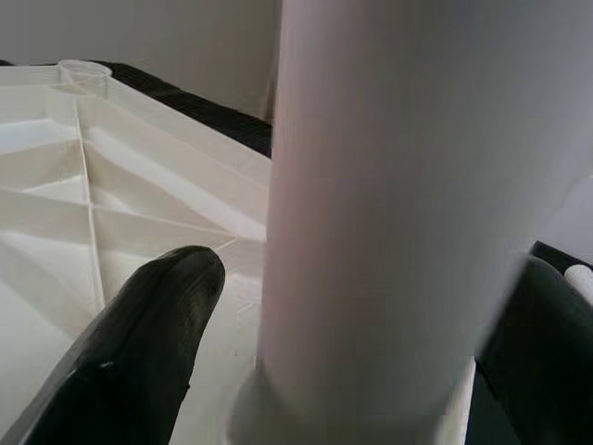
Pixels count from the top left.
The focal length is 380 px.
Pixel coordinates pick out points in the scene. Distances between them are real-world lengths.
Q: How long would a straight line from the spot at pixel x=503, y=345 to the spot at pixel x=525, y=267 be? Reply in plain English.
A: ~0.6 inches
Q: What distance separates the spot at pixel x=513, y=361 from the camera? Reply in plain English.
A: That's 2.8 inches.
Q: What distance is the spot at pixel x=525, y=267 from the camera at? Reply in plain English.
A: The spot at pixel x=525, y=267 sits about 2.8 inches away.
